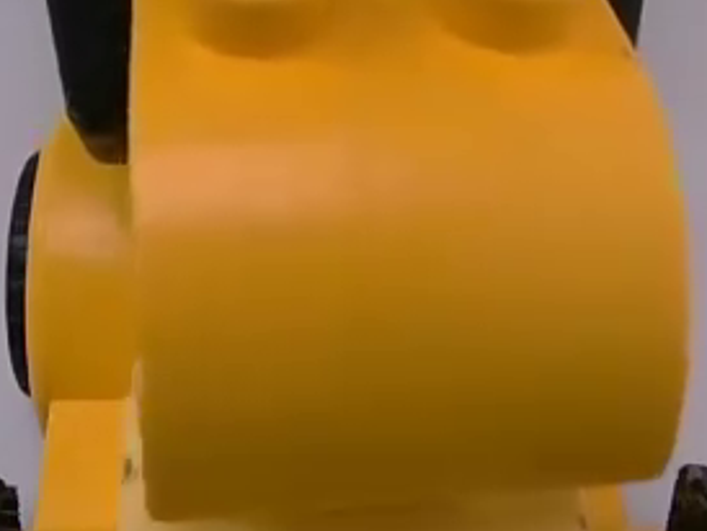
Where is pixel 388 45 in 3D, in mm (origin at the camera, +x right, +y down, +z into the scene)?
(2, -14, 65)

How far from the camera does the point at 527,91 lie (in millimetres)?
63

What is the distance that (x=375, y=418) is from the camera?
0.060 m

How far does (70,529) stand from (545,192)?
1.83 inches

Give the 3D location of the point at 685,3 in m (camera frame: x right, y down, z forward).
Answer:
(0.054, -0.043, 0.162)

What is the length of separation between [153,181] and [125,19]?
0.019 metres

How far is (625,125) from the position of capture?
0.202 ft

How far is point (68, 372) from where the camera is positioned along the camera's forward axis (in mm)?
91

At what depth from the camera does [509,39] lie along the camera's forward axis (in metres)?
0.065

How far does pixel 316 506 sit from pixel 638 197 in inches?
1.07

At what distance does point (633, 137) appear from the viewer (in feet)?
0.200

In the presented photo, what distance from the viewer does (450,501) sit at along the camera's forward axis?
7.1 centimetres

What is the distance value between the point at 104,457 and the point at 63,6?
3.8cm

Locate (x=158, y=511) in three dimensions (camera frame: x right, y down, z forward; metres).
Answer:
(-0.012, 0.015, 0.063)

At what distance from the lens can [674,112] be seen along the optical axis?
14.8cm

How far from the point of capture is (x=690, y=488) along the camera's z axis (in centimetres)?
9.1

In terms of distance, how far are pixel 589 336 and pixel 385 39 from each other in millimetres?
23
